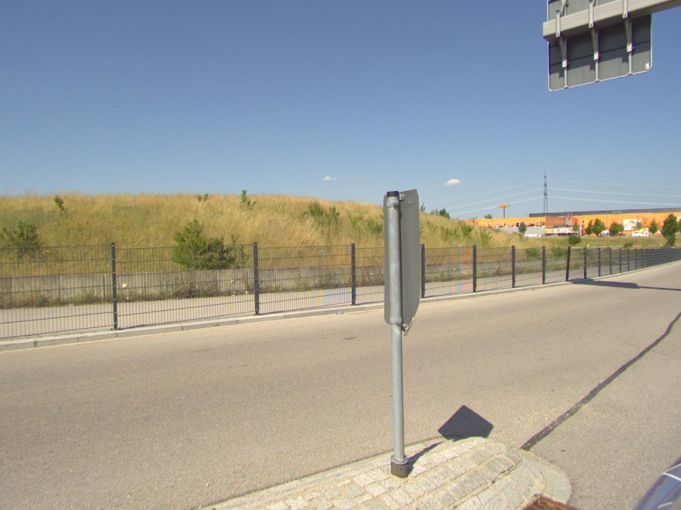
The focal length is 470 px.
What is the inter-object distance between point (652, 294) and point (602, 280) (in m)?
5.65

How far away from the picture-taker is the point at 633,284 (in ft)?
61.8

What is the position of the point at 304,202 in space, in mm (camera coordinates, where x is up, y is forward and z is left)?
(3504, 31950, 2544)

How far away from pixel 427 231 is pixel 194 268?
23.0 metres

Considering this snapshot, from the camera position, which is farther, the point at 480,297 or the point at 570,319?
the point at 480,297

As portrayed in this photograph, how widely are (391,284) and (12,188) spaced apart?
1974 cm

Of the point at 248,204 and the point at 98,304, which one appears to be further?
the point at 248,204

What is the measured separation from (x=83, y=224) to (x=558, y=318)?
16.3 m

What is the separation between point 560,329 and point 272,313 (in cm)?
504

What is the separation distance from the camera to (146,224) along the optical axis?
1879 centimetres

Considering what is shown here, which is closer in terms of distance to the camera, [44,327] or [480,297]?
[44,327]

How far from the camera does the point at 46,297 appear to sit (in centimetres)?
1070

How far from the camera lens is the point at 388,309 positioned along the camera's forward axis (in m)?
10.2

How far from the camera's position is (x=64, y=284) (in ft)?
36.1

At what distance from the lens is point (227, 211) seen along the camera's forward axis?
75.8 feet

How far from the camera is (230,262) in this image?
1531 cm

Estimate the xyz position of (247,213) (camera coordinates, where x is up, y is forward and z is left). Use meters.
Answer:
(2.22, 25.50, 5.21)

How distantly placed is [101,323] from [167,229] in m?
12.7

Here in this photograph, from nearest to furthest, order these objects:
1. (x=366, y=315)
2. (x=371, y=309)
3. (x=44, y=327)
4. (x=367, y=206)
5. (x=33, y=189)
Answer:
(x=44, y=327)
(x=366, y=315)
(x=371, y=309)
(x=33, y=189)
(x=367, y=206)

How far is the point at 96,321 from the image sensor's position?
8295mm

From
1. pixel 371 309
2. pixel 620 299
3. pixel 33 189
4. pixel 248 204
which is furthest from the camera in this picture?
pixel 248 204

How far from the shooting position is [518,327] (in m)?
8.52

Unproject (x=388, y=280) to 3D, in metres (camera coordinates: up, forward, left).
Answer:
(-0.94, 18.13, -1.79)
